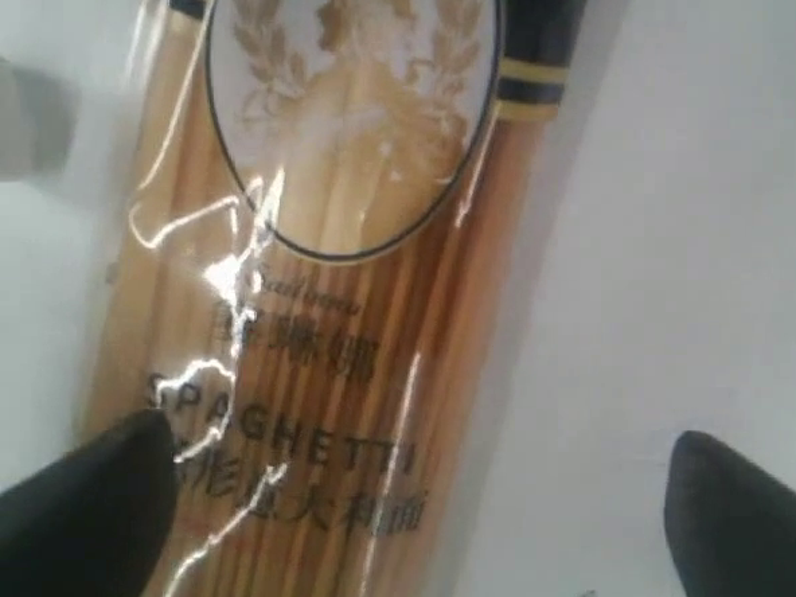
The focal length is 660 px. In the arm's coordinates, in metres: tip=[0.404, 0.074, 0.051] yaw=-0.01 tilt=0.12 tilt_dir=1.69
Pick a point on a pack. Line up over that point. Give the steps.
Pack: at (307, 336)
Spot straight below the gripper: (424, 426)
Offset right in the picture ≈ -0.023 m
Offset up in the picture ≈ 0.020 m
Picture right, in the arm's axes = (cos(yaw), sin(yaw)) = (cos(-0.01), sin(-0.01)) = (1.000, -0.010)
Picture up, in the arm's axes = (-sin(yaw), cos(yaw)) = (0.010, 1.000)
Move = offset right × picture right + offset up × picture up = -0.023 × (1.000, -0.010) + 0.020 × (0.010, 1.000) = (-0.023, 0.020) m
Target = tip + move = (0.404, 0.074) + (-0.023, 0.020) = (0.381, 0.094) m
Length of the move = √((-0.023)² + 0.020²) = 0.030 m
Lined up to begin with (within 0.02 m)? 0.030 ≥ 0.02, so no
